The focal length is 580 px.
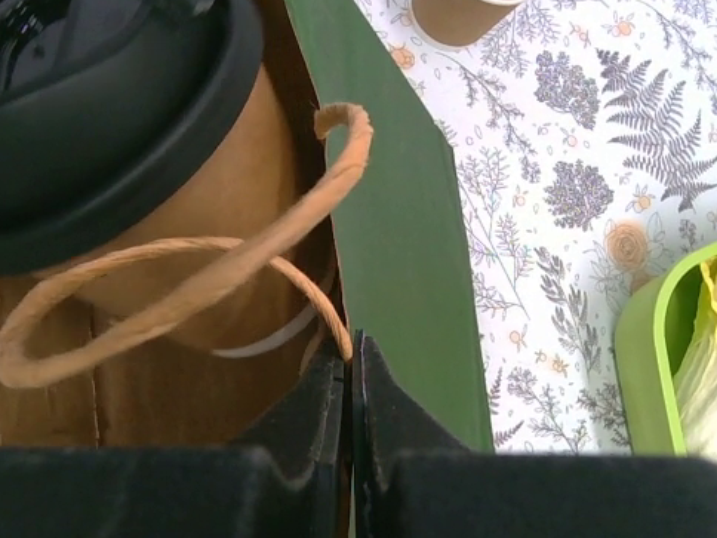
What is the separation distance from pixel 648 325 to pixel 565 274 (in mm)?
84

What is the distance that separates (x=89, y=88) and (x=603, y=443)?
455 mm

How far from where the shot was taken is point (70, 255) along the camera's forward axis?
0.109 meters

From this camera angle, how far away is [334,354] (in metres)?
0.128

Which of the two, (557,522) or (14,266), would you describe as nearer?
(557,522)

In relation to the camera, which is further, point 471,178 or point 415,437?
point 471,178

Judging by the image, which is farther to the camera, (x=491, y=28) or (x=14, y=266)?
(x=491, y=28)

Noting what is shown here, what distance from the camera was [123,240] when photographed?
0.383 feet

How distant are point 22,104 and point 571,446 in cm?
44.3

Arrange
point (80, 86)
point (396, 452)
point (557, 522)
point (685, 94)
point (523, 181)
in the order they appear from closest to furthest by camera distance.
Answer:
point (557, 522) → point (396, 452) → point (80, 86) → point (523, 181) → point (685, 94)

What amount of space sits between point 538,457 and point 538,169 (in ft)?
1.524

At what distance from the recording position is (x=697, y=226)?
1.627 feet

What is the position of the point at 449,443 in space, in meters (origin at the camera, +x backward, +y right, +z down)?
(-0.082, 0.013, 0.025)

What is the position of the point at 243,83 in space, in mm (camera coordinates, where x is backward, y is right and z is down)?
(-114, -22, -36)

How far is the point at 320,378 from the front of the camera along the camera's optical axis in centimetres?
11.1

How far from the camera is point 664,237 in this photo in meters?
0.487

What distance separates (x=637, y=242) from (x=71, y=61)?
474mm

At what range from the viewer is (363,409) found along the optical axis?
96 mm

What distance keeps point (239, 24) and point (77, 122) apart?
0.037 m

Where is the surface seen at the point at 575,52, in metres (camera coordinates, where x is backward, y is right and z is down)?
(-0.493, 0.184, -0.183)

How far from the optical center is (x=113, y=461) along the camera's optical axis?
3.4cm

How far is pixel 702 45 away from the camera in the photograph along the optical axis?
1.718ft

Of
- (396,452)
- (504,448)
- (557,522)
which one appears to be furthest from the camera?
(504,448)
